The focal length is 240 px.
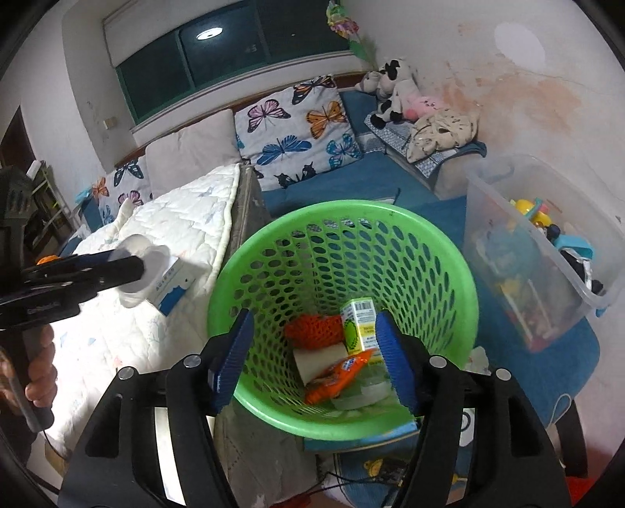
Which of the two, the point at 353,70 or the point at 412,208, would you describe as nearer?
the point at 412,208

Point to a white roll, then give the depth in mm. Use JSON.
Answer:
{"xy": [316, 362], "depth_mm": 353}

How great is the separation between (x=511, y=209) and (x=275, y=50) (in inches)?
80.09

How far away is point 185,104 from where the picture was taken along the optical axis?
151.2 centimetres

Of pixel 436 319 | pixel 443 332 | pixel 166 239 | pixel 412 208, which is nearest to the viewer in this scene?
pixel 443 332

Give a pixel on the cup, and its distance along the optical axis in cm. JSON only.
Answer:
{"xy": [135, 290], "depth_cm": 15.2}

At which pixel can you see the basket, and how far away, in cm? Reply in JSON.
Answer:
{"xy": [344, 207], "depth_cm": 30.8}

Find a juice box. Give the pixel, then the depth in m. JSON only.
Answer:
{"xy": [361, 326], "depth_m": 0.334}

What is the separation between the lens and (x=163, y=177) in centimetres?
108.4

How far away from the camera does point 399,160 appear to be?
1.028 meters

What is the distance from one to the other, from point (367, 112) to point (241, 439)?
4.528ft

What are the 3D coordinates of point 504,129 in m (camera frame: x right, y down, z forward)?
(0.620, -0.398, 0.524)

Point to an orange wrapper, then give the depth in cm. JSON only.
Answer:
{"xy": [337, 374], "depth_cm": 27.5}

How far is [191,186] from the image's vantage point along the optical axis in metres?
0.559

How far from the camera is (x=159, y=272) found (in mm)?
163

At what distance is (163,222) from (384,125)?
1.052m

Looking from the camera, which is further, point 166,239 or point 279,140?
point 279,140

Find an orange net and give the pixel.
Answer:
(313, 330)

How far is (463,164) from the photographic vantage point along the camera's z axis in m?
0.675

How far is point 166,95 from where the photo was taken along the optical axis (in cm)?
149.5

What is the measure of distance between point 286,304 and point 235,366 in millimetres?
286

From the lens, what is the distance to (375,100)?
108.8 cm

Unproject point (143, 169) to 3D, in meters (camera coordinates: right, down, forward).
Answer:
(-0.983, -0.477, 1.077)
